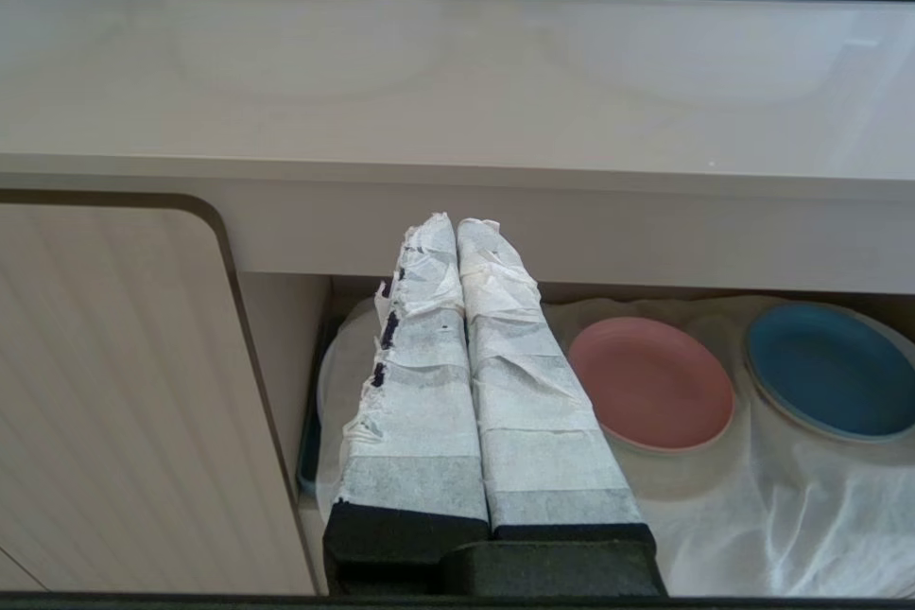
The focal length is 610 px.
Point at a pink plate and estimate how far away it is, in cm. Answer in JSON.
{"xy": [652, 384], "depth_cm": 76.0}
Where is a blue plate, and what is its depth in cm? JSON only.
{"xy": [832, 370], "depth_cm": 76.2}
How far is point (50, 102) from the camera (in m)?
0.405
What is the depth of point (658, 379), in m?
0.766
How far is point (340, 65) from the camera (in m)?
0.447
